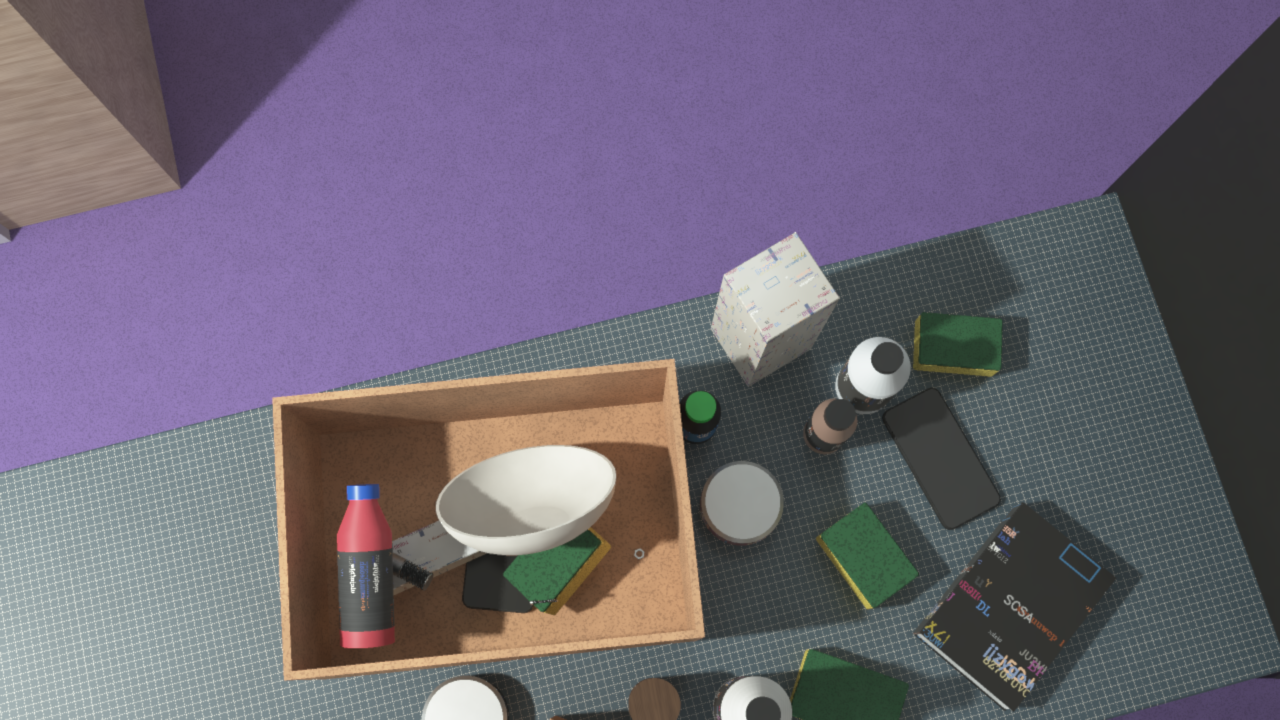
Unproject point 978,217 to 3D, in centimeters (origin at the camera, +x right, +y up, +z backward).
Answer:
(58.7, 24.7, -233.3)

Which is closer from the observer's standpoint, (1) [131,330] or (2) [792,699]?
(2) [792,699]

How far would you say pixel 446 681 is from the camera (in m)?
1.342

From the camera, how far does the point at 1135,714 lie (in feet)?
7.044

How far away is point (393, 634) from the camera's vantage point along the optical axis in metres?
1.273

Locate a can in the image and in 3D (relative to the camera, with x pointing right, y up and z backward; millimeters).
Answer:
(741, 503), at (104, -147, -1382)

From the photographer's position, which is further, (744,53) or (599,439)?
(744,53)

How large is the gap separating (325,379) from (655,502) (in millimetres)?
1011

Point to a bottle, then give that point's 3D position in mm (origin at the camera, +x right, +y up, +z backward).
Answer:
[873,374], at (230, -14, -1327)

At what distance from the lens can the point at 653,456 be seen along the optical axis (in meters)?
1.424

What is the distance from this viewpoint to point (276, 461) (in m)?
1.251

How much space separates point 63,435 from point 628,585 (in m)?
1.268

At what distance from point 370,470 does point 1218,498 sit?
896 mm

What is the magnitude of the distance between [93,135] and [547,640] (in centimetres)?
119.2

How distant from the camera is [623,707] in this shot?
136.9 centimetres

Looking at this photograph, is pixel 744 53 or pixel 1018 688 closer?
pixel 1018 688

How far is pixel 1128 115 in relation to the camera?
2.379m

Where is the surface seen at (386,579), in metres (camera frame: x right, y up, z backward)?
(-0.238, -0.206, -1.265)

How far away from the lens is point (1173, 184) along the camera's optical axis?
136.7 cm
